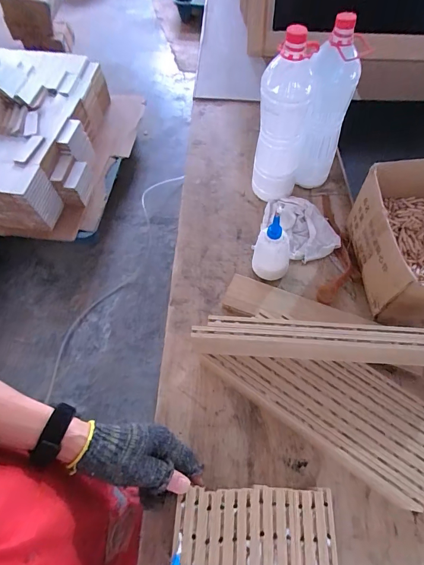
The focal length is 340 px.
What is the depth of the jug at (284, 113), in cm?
62.0
